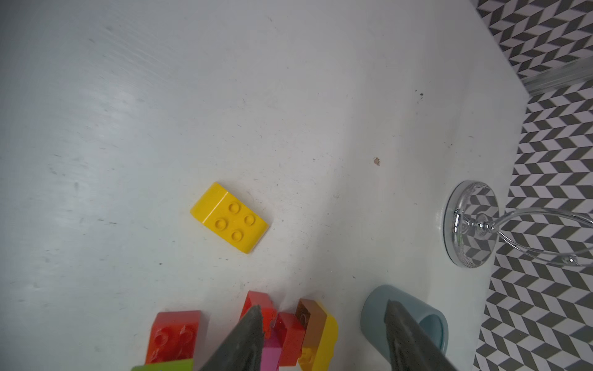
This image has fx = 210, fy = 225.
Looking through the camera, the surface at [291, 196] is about 22.7 centimeters away.
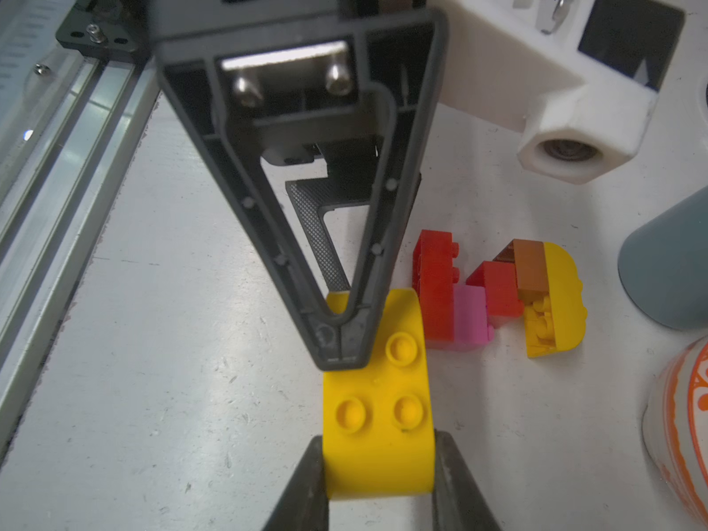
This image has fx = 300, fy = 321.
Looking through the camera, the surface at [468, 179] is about 24.1 centimeters away.
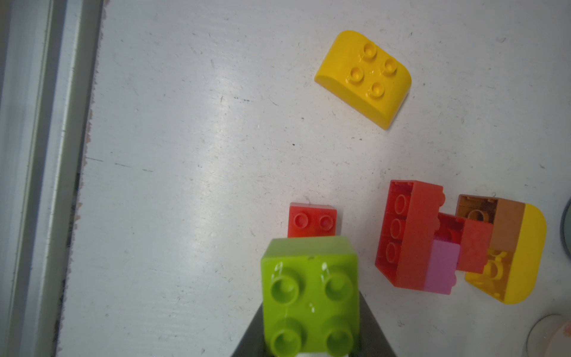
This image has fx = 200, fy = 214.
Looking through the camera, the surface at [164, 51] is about 13.8 centimeters away.
